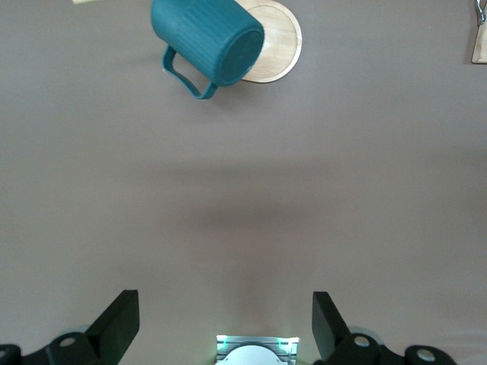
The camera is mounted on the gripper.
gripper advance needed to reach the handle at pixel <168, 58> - 28.4 cm
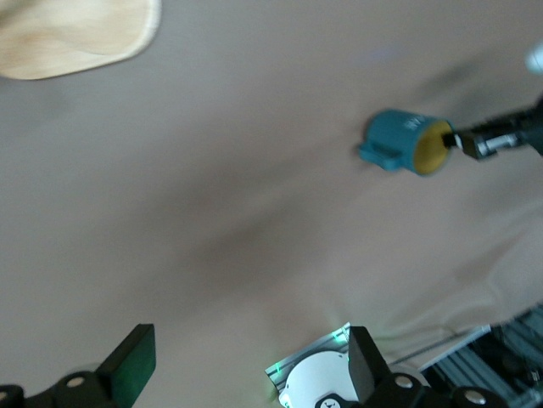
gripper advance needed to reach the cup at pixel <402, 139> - 28.8 cm
